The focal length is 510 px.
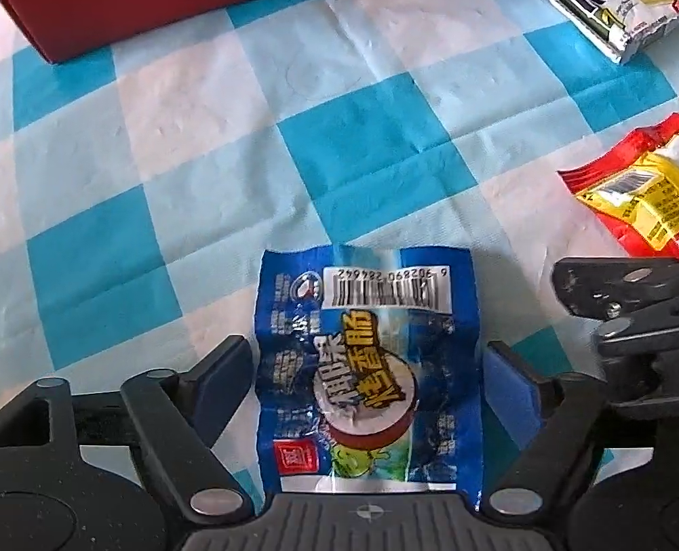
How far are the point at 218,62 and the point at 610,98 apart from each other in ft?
0.544

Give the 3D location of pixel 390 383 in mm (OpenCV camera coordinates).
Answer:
(14, 31, 143)

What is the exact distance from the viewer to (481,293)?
164 millimetres

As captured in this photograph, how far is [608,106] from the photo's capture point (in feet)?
0.592

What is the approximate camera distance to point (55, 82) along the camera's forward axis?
0.197 m

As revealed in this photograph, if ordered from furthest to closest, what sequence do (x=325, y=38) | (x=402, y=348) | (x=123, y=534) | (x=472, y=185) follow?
(x=325, y=38), (x=472, y=185), (x=402, y=348), (x=123, y=534)

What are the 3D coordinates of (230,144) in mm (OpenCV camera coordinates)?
(-41, -49, 183)

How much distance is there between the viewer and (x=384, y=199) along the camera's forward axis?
6.86 inches

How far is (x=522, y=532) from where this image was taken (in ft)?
0.182

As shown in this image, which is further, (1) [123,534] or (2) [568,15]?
(2) [568,15]

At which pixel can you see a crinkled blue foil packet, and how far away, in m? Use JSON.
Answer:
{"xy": [370, 368], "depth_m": 0.145}

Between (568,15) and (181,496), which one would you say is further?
(568,15)

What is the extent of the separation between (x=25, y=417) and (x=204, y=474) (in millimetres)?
41

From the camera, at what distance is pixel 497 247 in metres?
0.168

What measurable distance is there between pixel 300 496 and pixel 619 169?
16.4cm

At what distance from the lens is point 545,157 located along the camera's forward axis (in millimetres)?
176

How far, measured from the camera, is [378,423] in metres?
0.139

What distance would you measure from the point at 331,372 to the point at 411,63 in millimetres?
125
